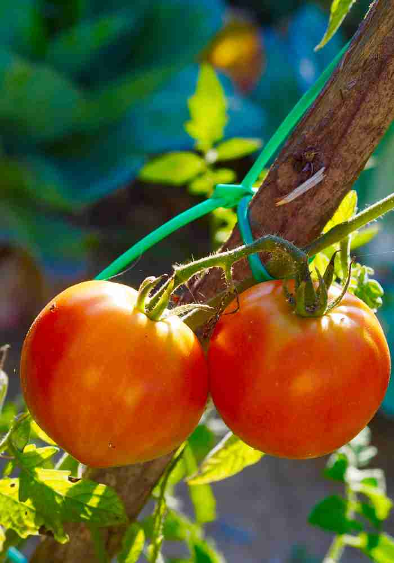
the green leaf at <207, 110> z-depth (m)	0.552
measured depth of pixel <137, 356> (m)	0.393
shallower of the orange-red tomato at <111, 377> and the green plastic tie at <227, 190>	orange-red tomato
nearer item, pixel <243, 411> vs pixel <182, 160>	pixel <243, 411>
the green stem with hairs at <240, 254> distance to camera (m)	0.403
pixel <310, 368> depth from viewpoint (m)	0.396
